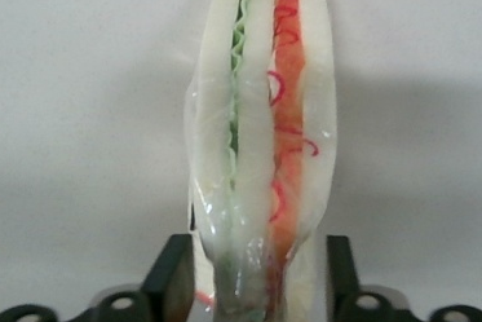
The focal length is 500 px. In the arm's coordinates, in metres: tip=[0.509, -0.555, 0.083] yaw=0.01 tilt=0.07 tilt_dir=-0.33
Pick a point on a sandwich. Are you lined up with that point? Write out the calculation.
Sandwich: at (264, 158)
Spot straight below the gripper: (262, 259)
Error right in the image ≈ 0.001 m
Error up in the image ≈ 0.033 m
Image right, in the arm's axes = (cos(yaw), sin(yaw)) = (cos(0.01), sin(0.01)) = (1.000, 0.010)
Image up, in the arm's axes = (-sin(yaw), cos(yaw)) = (-0.010, 1.000)
Move = error right × image right + error up × image up = 0.001 × (1.000, 0.010) + 0.033 × (-0.010, 1.000) = (0.001, 0.033) m
New position = tip + move = (0.509, -0.555) + (0.001, 0.033) = (0.510, -0.522) m
Distance to move = √(0.001² + 0.033²) = 0.033 m
Lined up (within 0.02 m)? 0.033 ≥ 0.02, so no
